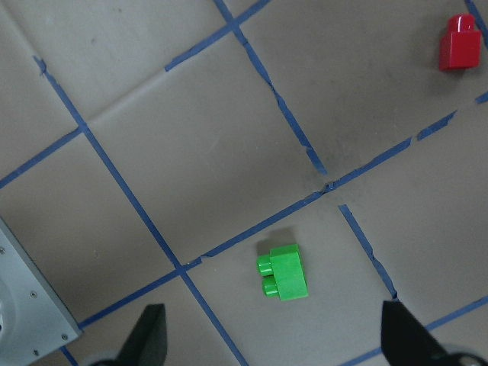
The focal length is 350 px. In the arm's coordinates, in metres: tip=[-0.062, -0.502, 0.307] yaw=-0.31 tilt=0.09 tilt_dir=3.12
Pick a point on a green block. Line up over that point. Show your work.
Green block: pixel (280, 267)
Where the gripper would land: (276, 194)
Gap right in the image ≈ 0.005 m
Gap up in the image ≈ -0.090 m
Image right, in the arm's axes = (cos(yaw), sin(yaw)) = (cos(-0.31), sin(-0.31)) = (0.952, -0.305)
Image up, in the arm's axes = (-sin(yaw), cos(yaw)) = (0.305, 0.952)
Move = gap right · image right + gap up · image up = 0.005 · (0.952, -0.305) + (-0.090) · (0.305, 0.952) = (-0.023, -0.087) m
Target = tip + move = (-0.062, -0.502) + (-0.023, -0.087) = (-0.085, -0.589) m
Length of the move = √((-0.023)² + (-0.087)²) = 0.090 m
Lined up before the move (within 0.02 m)? 0.090 ≥ 0.02, so no
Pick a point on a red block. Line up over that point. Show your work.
Red block: pixel (461, 41)
Where the gripper would land: (276, 194)
Gap right in the image ≈ 0.202 m
Gap up in the image ≈ 0.174 m
Image right, in the arm's axes = (cos(yaw), sin(yaw)) = (cos(-0.31), sin(-0.31)) = (0.952, -0.305)
Image up, in the arm's axes = (-sin(yaw), cos(yaw)) = (0.305, 0.952)
Move = gap right · image right + gap up · image up = 0.202 · (0.952, -0.305) + 0.174 · (0.305, 0.952) = (0.245, 0.104) m
Target = tip + move = (-0.062, -0.502) + (0.245, 0.104) = (0.183, -0.398) m
Length of the move = √(0.245² + 0.104²) = 0.266 m
Lined up before the move (within 0.02 m)? 0.266 ≥ 0.02, so no
